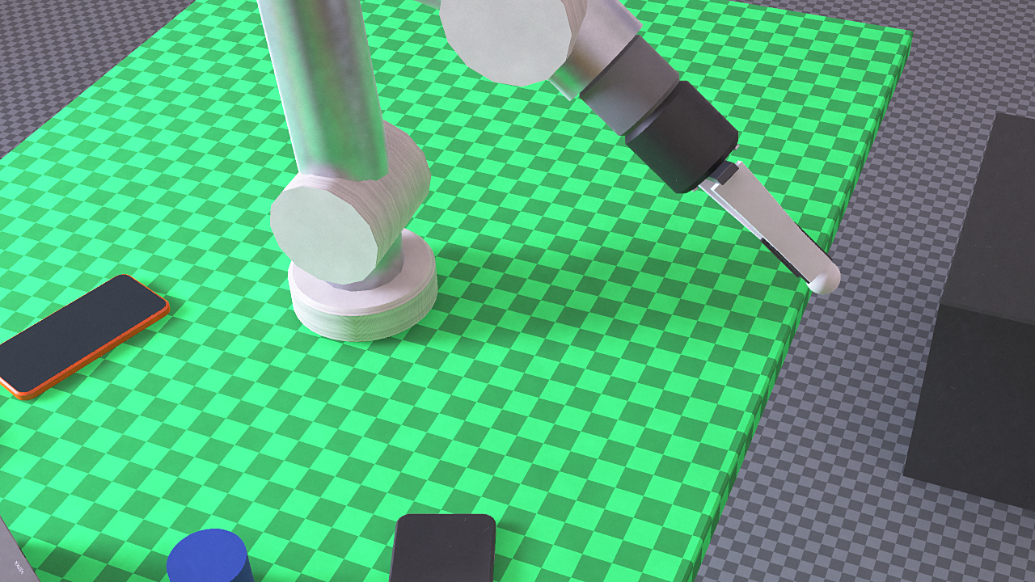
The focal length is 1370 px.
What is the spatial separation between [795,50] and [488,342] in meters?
0.532

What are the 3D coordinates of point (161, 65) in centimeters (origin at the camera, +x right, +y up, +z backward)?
(-37.2, 23.5, -142.9)

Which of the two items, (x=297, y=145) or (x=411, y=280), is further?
(x=411, y=280)

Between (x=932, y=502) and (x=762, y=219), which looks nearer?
(x=762, y=219)

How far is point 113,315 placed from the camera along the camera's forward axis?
1111mm

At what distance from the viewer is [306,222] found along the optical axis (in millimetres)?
1029

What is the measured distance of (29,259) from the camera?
1185mm

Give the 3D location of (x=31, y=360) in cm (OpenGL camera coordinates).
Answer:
(-38.0, -5.5, -107.3)

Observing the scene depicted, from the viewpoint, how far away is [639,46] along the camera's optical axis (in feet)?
2.957

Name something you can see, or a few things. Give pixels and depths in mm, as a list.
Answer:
- phone (78, 335): 1093 mm

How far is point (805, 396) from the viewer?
224.0cm

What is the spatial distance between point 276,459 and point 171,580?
0.497 ft

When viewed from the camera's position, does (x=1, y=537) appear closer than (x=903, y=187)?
Yes

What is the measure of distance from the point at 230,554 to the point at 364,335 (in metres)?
0.251

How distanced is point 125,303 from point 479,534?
0.388 m

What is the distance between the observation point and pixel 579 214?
120.6 centimetres

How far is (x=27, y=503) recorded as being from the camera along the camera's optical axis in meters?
0.970

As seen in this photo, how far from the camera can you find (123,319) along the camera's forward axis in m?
1.107
